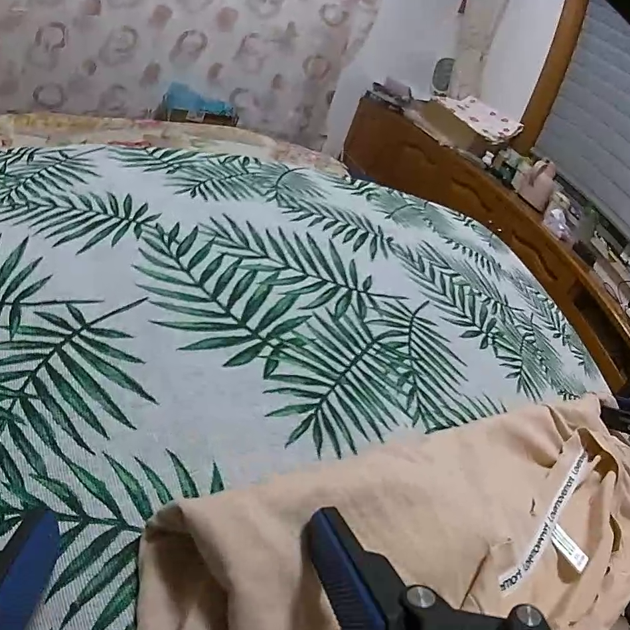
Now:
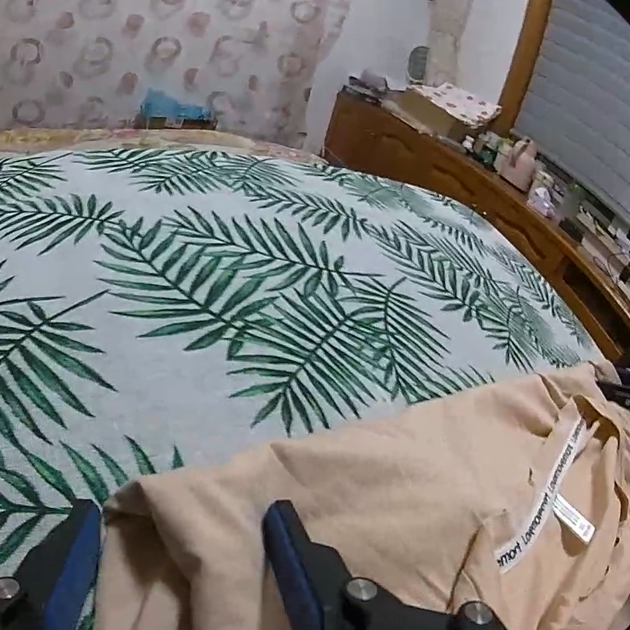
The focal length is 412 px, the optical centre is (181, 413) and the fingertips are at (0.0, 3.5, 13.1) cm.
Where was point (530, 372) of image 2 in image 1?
[539, 402]
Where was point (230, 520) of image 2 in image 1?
[273, 541]
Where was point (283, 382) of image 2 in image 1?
[315, 403]
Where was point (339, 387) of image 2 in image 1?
[365, 411]
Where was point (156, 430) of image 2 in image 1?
[196, 445]
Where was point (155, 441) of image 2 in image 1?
[195, 455]
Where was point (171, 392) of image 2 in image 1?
[210, 408]
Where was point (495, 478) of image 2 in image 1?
[503, 507]
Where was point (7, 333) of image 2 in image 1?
[46, 336]
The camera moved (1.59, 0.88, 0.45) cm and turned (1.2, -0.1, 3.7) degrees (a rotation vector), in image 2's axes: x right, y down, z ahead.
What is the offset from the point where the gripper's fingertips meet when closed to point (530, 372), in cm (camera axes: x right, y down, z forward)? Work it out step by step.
Match in image 1: (539, 402)
Lens distortion: too large to triangulate
Depth by eye ≈ 21.1 cm
Right of the camera ≈ 24.5 cm
Down from the camera ≈ -2.9 cm
Offset = (right, down, depth) − fingertips = (24.5, -2.9, 21.1) − (0.0, 3.5, 13.1) = (24.5, -6.4, 8.0) cm
Would the fingertips close on that exact spot? no
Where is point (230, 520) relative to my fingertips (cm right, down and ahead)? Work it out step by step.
Match in image 1: (273, 541)
Lens distortion: small
Corrected for the turn = (273, 541) rotated by (-1.2, 0.1, -3.7) degrees = (283, 544)
Shift in x = 283 − 230 = 53 px
Pixels from centre = 283 − 181 = 102 px
Depth = (focal length × move right − pixels from centre × move ahead) / shift = (412 × 1.59 − 102 × 0.45) / 53 = (655.08 − 45.9) / 53 = 609.18 / 53 = 11.5 cm
Right of the camera = (x − centre x) × depth / focal length = (230 − 181) × 11.5 / 412 = 1.4 cm
Down from the camera = (y − centre y) × depth / focal length = (520 − 413) × 11.5 / 412 = 3.0 cm
Offset = (right, down, depth) − fingertips = (1.4, 3.0, 11.5) − (0.0, 3.5, 13.1) = (1.4, -0.5, -1.6) cm
Would the fingertips close on that exact spot? yes
